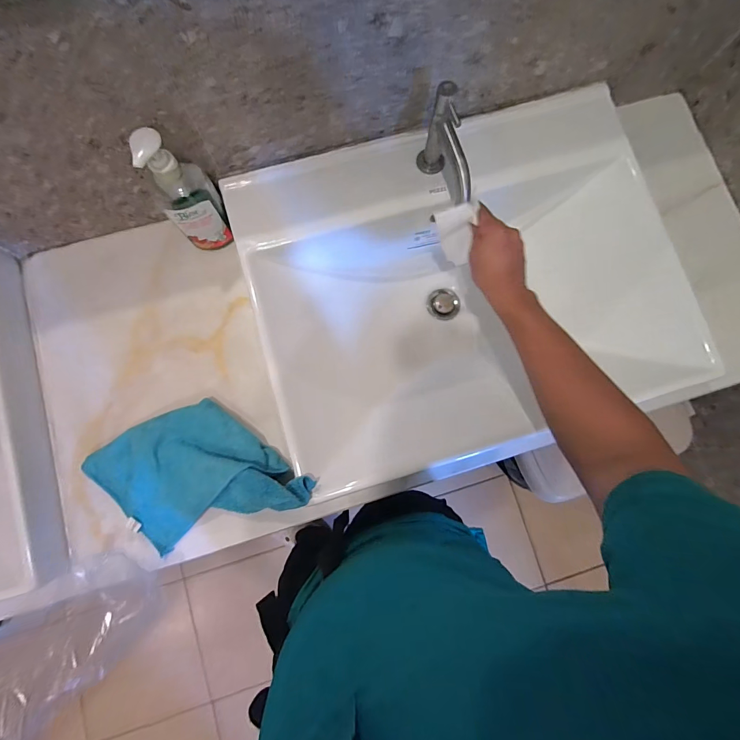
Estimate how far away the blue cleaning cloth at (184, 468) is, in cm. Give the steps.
Endpoints: (81, 465), (315, 486)
Real size ≈ 31.5 cm
Size in pixels = √((315 - 81)² + (486 - 465)²) = 235 px
Focal length ≈ 370 px
Depth = focal length × real size / size in pixels = 370 × 31.5 / 235 = 49.6 cm
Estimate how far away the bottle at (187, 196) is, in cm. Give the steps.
Endpoints: (141, 127), (222, 248)
Real size ≈ 19.5 cm
Size in pixels = √((222 - 141)² + (248 - 127)²) = 146 px
Depth = focal length × real size / size in pixels = 370 × 19.5 / 146 = 49.4 cm
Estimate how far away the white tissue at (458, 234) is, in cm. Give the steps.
Endpoints: (457, 205), (457, 266)
Real size ≈ 8.5 cm
Size in pixels = 266 - 205 = 61 px
Depth = focal length × real size / size in pixels = 370 × 8.5 / 61 = 51.6 cm
